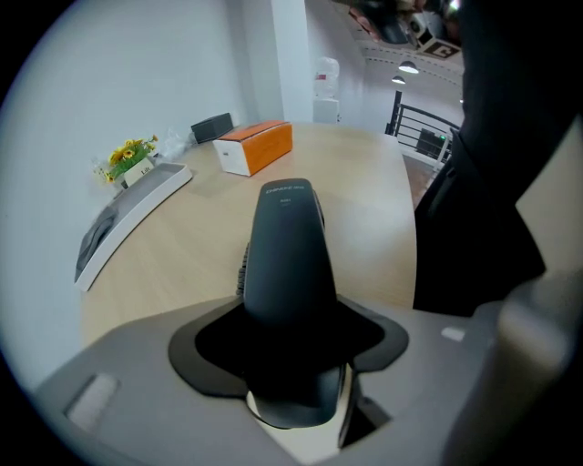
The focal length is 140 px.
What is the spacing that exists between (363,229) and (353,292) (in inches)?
3.07

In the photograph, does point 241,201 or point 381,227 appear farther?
point 241,201

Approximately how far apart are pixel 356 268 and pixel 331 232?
0.163 ft

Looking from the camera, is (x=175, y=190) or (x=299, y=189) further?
(x=175, y=190)

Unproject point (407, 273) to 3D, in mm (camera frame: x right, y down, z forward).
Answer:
(122, 44, 117)

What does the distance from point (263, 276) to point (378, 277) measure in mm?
110

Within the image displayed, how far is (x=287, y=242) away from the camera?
0.340ft

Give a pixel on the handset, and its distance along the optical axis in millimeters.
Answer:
[284,246], 103 millimeters

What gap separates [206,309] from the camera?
7.0cm

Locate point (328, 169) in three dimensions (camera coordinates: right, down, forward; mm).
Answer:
(69, -121, 246)

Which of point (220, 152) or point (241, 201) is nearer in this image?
point (241, 201)

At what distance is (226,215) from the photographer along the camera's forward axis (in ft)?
0.620

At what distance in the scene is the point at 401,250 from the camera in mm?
134

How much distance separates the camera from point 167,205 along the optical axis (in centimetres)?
22.6

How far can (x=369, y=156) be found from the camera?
0.285m

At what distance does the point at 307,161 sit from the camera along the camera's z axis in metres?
0.271

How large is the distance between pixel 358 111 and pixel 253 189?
3.526m

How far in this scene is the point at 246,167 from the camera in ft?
0.769
